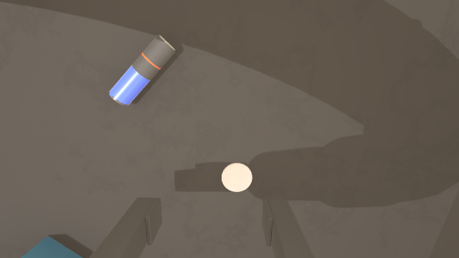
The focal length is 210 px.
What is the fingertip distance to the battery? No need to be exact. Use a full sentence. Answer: The Euclidean distance from the gripper fingertips to the battery is 10 cm.
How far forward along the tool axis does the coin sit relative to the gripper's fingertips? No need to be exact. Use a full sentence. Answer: The forward distance from the fingertips along the approach axis to the coin is 3 cm.
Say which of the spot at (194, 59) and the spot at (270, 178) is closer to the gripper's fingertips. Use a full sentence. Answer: Of the spot at (194, 59) and the spot at (270, 178), the one the claw is nearest to is the spot at (270, 178).
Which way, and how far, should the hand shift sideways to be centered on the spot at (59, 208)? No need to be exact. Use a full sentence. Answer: Lining my fingers up with the spot at (59, 208) takes a sideways move of 12 cm left.
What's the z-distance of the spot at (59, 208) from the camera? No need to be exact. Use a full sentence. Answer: The range from the camera to the spot at (59, 208) is 17 cm.
